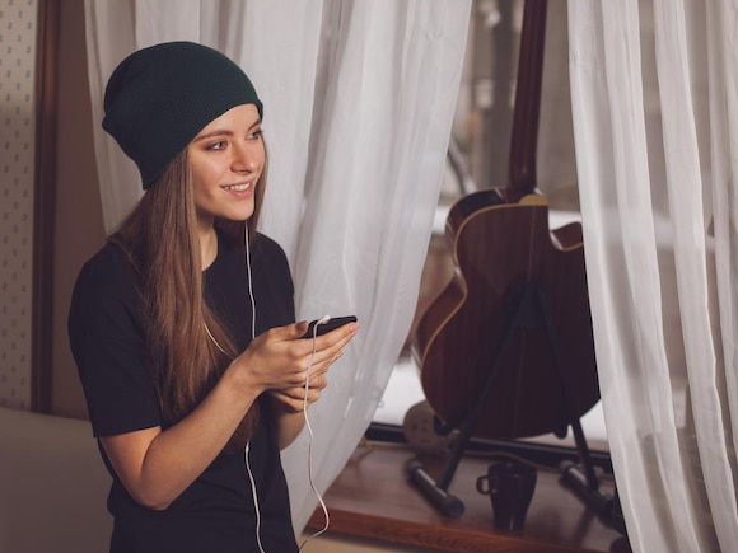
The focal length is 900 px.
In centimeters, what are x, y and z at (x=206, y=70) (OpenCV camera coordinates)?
(-23, -29, 126)

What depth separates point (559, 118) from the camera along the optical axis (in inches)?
80.7

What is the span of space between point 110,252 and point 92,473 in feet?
2.51

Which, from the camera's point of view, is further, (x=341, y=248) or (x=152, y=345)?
(x=341, y=248)

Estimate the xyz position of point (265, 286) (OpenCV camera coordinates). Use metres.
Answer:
(-0.16, 0.02, 1.42)

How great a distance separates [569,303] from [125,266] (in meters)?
0.94

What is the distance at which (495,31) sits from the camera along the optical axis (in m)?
2.30

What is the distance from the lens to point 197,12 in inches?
65.2

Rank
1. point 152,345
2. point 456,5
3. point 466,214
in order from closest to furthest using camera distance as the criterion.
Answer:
point 152,345 < point 456,5 < point 466,214

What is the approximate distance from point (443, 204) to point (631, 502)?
1380 millimetres

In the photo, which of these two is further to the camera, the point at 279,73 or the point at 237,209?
the point at 279,73

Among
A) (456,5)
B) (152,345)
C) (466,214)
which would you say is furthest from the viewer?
(466,214)

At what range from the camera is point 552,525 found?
5.70 ft

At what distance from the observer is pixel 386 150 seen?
1.58 metres

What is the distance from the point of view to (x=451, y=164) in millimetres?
2594

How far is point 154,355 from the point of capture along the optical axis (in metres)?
1.25

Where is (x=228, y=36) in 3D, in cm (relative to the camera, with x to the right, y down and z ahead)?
(-26, -44, 164)

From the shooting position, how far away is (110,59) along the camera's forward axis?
1.75 m

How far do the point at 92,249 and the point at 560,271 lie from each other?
3.31 ft

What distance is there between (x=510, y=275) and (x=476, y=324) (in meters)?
0.12

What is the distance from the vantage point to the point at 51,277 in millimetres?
1988

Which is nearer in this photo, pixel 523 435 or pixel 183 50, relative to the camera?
pixel 183 50

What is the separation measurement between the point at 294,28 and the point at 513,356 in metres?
0.78
